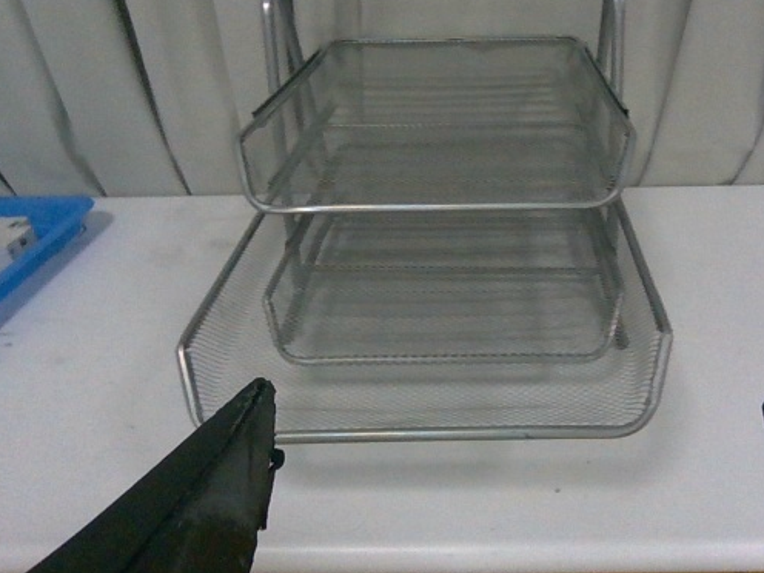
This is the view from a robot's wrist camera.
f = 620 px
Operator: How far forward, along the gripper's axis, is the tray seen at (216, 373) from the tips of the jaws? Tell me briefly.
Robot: Approx. 17.6 centimetres.
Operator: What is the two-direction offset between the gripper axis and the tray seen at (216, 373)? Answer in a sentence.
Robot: It's 13.7 centimetres left and 15.8 centimetres down.
